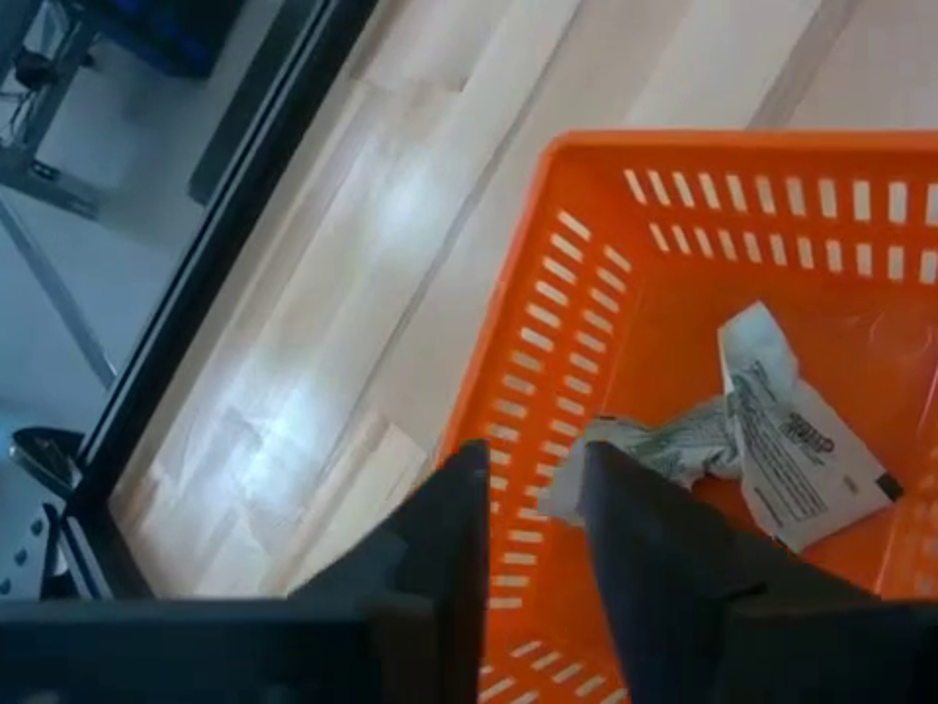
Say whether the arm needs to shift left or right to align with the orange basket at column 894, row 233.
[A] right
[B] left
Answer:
[A] right
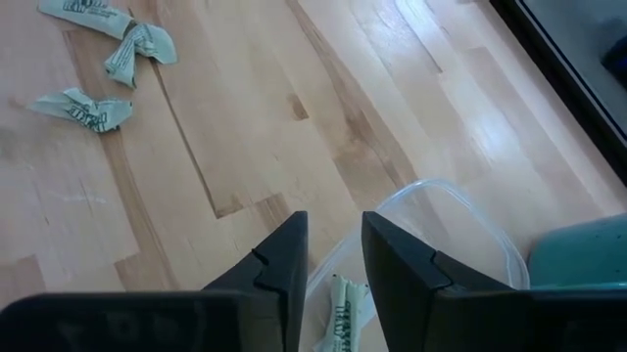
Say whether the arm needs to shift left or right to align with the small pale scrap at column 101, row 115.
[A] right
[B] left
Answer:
[B] left
